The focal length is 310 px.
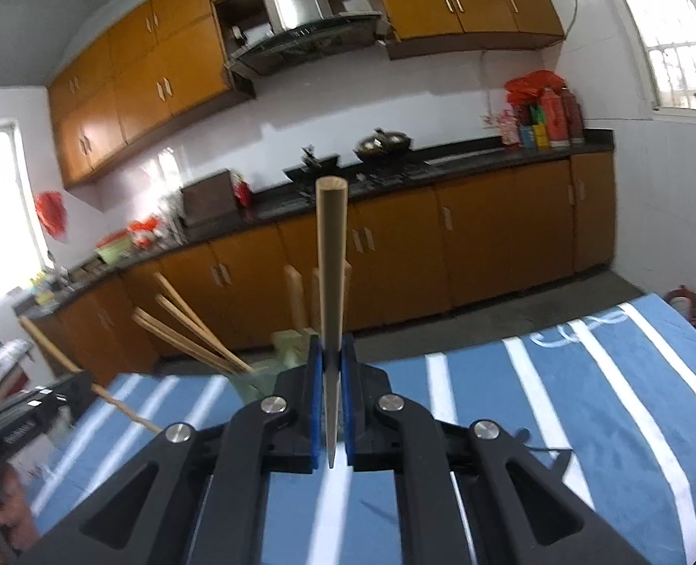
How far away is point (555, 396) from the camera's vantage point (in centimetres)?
32.0

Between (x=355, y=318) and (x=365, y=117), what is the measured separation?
1.190 m

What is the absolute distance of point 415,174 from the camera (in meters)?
1.398

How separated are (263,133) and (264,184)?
0.332 metres

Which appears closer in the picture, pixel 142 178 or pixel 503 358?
pixel 503 358

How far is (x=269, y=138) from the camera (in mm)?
1756

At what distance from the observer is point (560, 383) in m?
0.335

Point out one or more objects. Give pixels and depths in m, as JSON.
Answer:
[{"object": "holder", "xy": [288, 342], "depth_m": 0.359}]

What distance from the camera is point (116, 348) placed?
143.0 centimetres

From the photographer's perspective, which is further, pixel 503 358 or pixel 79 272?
pixel 79 272

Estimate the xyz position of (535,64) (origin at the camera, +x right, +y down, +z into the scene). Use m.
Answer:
(1.329, -1.466, 1.426)

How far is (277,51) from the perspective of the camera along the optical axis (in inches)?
48.83

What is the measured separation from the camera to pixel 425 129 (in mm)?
1694

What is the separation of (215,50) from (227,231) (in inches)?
40.50

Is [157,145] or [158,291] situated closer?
[158,291]

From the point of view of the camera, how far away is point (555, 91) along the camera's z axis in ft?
4.061

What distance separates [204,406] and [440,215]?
1.242 metres

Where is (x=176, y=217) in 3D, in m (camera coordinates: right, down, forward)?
(-1.193, -0.449, 1.888)
